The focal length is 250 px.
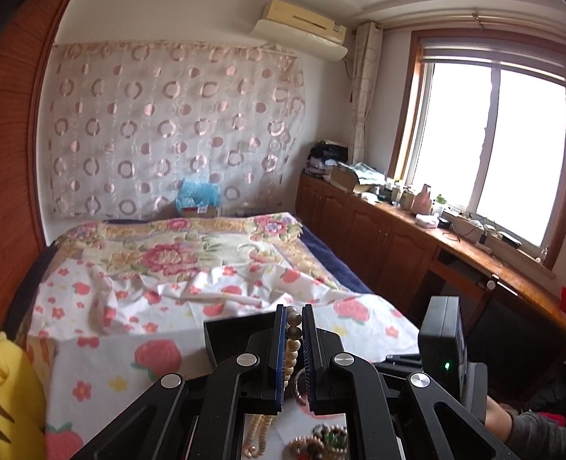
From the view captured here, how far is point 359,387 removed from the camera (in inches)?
2.22

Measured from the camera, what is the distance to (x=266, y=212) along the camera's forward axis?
7.744 feet

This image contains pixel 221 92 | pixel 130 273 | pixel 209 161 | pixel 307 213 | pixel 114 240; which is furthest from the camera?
pixel 307 213

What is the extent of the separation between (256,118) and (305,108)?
50.2cm

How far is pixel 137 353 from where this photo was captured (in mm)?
292

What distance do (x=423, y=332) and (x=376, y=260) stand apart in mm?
1578

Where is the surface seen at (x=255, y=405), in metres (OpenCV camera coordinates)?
(-0.009, 0.051, 0.059)

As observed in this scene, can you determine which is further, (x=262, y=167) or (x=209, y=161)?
(x=262, y=167)

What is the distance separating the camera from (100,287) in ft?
2.323

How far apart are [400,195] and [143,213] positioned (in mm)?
2115

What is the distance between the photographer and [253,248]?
1258 millimetres

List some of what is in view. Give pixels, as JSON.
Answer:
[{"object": "pearl necklace", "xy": [293, 348]}, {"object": "yellow plush toy", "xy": [4, 410]}]

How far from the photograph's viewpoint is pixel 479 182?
1.304 m

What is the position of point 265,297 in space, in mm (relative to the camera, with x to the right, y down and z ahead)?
(-67, 249, 884)

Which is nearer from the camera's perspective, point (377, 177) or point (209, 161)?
point (377, 177)

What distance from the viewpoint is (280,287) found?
0.916 meters

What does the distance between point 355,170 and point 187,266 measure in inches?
54.55

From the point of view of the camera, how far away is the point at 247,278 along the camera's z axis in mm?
987
